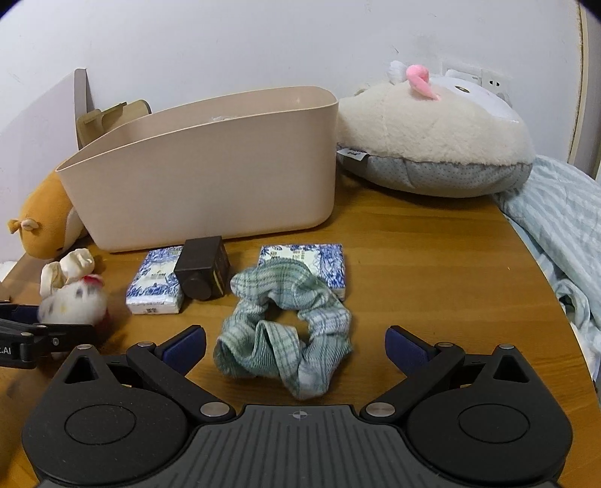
Width-wise, the green checked scrunchie comes in at 7.5 cm.
A straight line from the green checked scrunchie at pixel (286, 330) to the small dark box at pixel (203, 270) would be 8.5 cm long.
The green checked scrunchie sits 14.3 cm from the camera.
The range from the camera to the small dark box is 19.4 cm.
